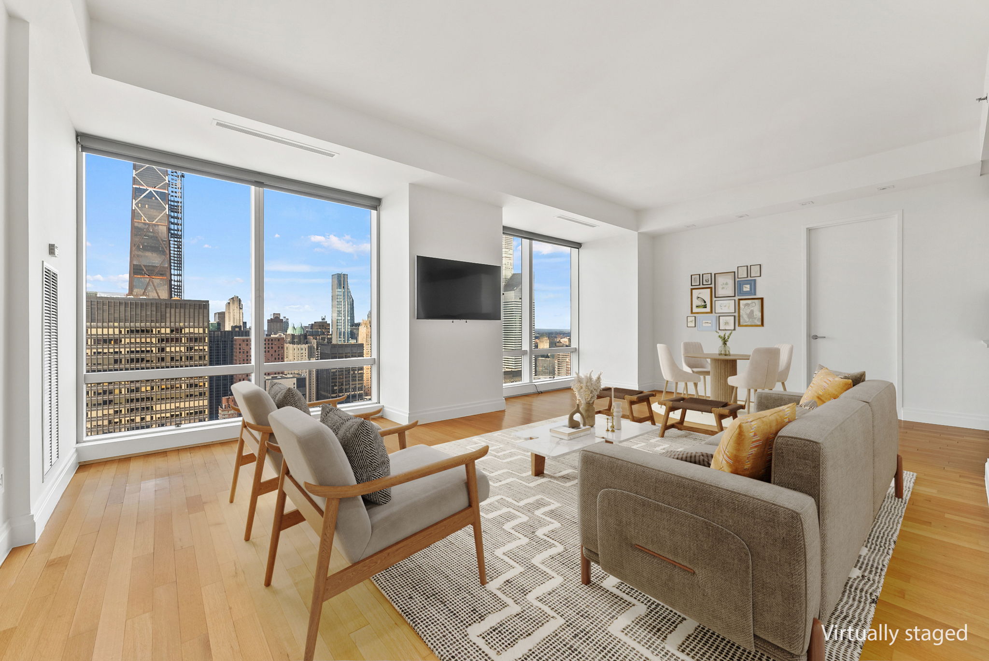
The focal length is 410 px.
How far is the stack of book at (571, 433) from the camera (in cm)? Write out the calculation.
Opposite edges: (549, 432), (592, 432)
Physical span ≈ 31.8 cm
Span in the image = 592 - 549 = 43 px
Distance = focal length * physical span / span in the image = 410 * 31.8 / 43 = 303.2 cm
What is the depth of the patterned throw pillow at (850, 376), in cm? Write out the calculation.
Opposite edges: (815, 371), (865, 379)
Physical span ≈ 31.8 cm
Span in the image = sqrt((865 - 815)^2 + (379 - 371)^2) = 51 px
Distance = focal length * physical span / span in the image = 410 * 31.8 / 51 = 255.6 cm
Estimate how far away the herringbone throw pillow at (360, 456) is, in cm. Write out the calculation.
Opposite edges: (327, 404), (382, 504)
Physical span ≈ 44.0 cm
Span in the image = sqrt((382 - 327)^2 + (504 - 404)^2) = 114 px
Distance = focal length * physical span / span in the image = 410 * 44.0 / 114 = 158.2 cm
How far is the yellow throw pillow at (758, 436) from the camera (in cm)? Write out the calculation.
Opposite edges: (791, 403), (757, 479)
Physical span ≈ 29.7 cm
Span in the image = sqrt((791 - 757)^2 + (479 - 403)^2) = 83 px
Distance = focal length * physical span / span in the image = 410 * 29.7 / 83 = 146.7 cm
